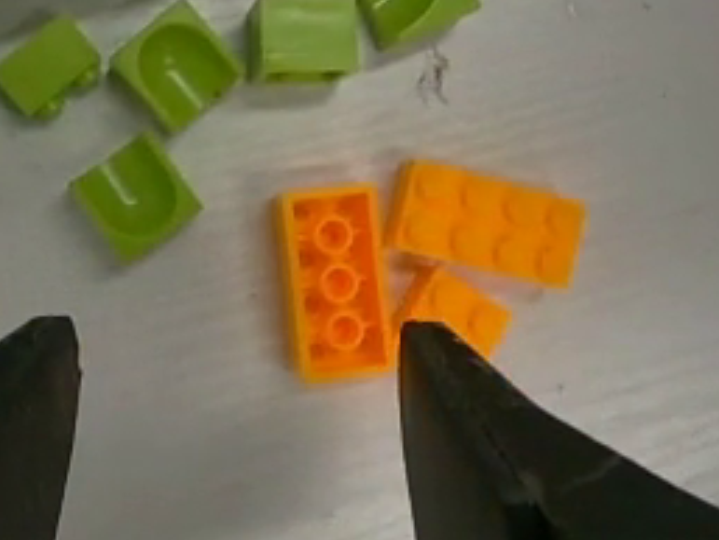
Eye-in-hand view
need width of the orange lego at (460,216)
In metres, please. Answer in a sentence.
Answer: Width-wise, the orange lego at (460,216) comes in at 0.015 metres.
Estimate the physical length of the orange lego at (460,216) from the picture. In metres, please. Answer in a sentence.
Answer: Taking its longest dimension, the orange lego at (460,216) measures about 0.033 metres.
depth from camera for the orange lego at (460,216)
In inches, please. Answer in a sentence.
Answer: Looking through the camera, the orange lego at (460,216) is about 7.4 inches away.
